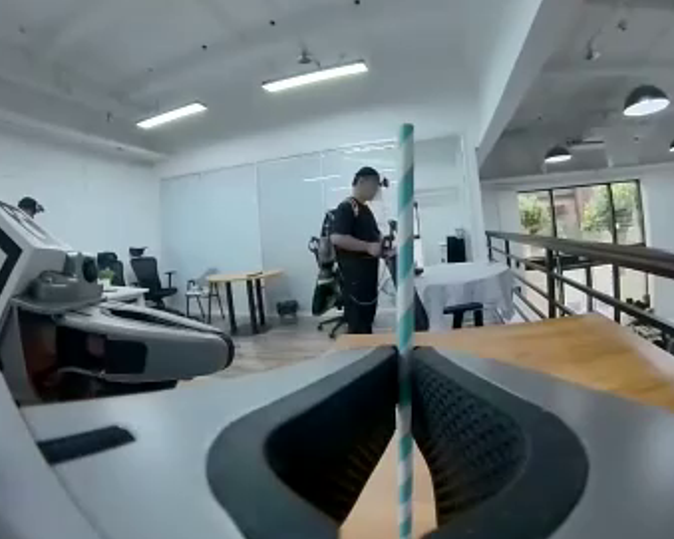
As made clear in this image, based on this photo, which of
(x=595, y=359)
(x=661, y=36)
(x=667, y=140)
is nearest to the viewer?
(x=595, y=359)

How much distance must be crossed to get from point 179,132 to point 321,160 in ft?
9.762

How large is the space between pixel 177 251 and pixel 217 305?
1.284 metres

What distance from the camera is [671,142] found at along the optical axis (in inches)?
130.49

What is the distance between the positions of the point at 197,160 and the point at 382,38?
3670 mm

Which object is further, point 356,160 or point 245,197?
point 245,197

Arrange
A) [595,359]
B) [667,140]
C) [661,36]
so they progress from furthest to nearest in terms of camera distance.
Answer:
[667,140] → [661,36] → [595,359]

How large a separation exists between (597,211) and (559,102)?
2571 mm

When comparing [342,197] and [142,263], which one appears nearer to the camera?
[342,197]

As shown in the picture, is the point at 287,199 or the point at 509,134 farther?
the point at 509,134

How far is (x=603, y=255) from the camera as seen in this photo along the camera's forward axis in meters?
0.908

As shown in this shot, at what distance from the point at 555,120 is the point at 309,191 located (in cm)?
526.9

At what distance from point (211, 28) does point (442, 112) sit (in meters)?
3.176

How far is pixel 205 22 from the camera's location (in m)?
2.865

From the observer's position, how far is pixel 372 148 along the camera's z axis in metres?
3.914

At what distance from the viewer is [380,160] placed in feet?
12.785

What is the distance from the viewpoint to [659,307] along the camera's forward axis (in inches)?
178.80

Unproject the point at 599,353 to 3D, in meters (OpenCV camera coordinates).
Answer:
(0.681, 0.265, 0.621)

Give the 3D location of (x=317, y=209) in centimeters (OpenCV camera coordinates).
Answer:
(-29.9, -84.0, 431.1)

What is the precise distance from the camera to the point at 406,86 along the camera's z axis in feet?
11.878

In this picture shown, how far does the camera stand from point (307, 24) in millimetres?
2927

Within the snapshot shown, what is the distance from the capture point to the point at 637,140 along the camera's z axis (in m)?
3.602

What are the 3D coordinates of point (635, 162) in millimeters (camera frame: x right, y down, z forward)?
(5695, -1870, 3727)
